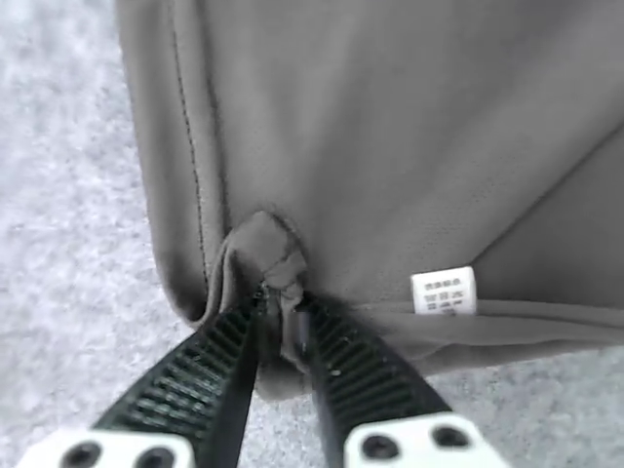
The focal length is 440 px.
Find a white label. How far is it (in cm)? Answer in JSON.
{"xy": [445, 290], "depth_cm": 11.9}
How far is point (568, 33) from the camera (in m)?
0.102
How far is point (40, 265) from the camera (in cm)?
12.2
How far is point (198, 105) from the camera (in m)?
0.106
